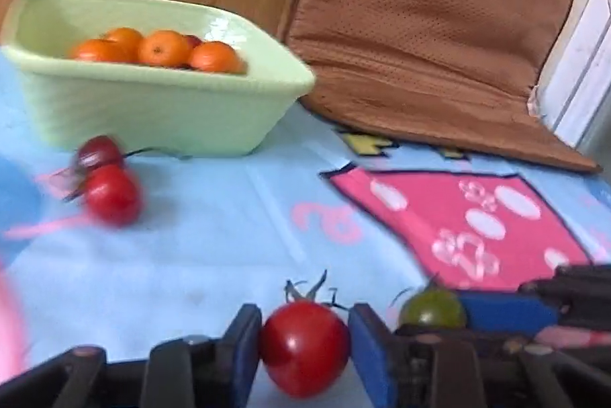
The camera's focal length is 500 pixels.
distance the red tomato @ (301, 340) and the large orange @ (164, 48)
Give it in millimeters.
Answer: 247mm
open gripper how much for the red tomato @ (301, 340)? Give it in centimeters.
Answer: 2.8cm
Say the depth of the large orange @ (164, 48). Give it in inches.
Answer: 12.6in
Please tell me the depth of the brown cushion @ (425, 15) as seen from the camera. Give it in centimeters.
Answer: 50.0cm
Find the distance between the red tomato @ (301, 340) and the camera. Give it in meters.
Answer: 0.145m
